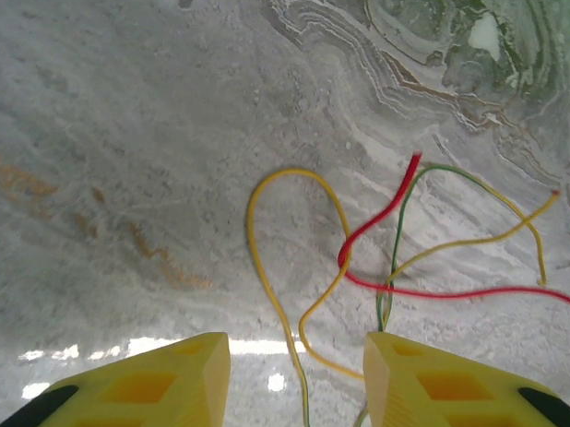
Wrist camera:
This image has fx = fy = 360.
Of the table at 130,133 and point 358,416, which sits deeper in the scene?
point 358,416

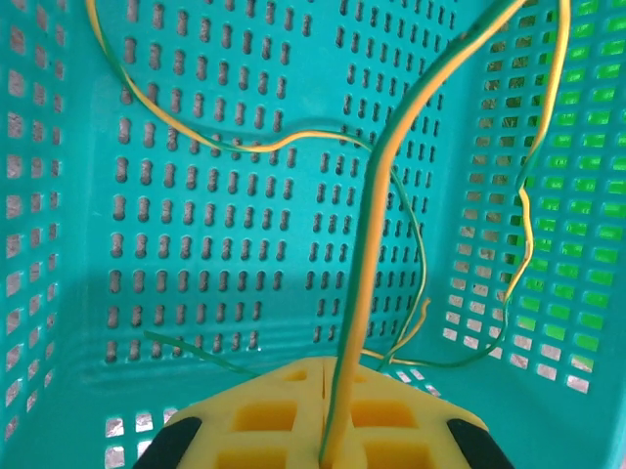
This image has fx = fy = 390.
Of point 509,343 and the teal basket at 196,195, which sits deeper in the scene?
point 509,343

